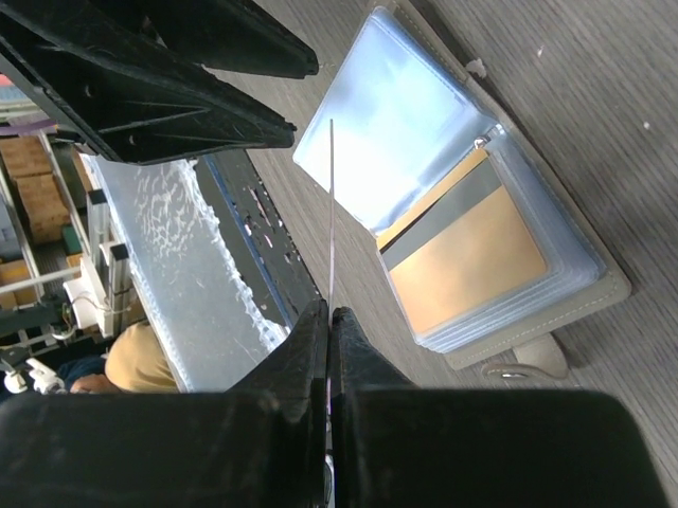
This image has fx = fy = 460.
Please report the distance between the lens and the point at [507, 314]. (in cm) 18.8 centimeters
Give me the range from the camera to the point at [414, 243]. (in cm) 21.7 centimeters
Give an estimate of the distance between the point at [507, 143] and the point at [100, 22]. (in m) 0.151 meters
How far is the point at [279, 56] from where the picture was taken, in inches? 7.9 inches
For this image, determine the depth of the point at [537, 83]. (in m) 0.166 meters
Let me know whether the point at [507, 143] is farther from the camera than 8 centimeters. yes
